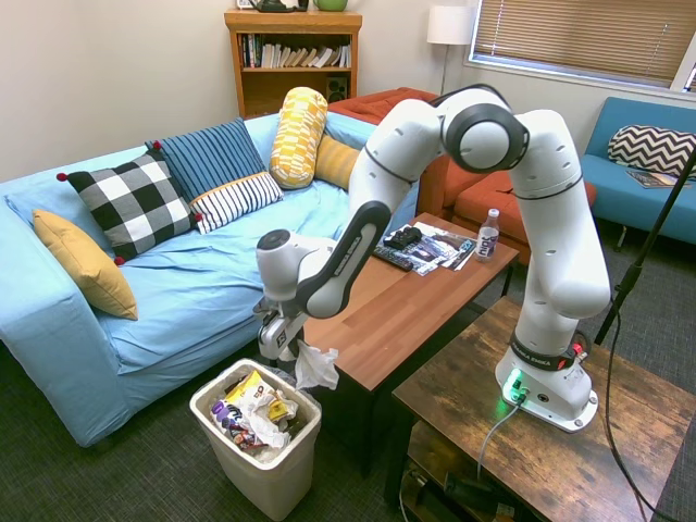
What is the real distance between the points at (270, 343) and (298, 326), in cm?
9.2
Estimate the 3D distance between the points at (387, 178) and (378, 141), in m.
0.066
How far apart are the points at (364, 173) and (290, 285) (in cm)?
28.1
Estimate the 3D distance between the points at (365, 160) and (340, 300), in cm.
25.5
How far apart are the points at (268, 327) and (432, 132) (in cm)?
49.7
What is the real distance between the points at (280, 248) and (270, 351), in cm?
23.8
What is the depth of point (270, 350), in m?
0.913
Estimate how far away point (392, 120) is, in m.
0.719
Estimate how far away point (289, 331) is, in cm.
94.4
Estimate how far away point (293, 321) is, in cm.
95.2
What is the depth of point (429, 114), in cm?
69.2
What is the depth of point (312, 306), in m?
0.793
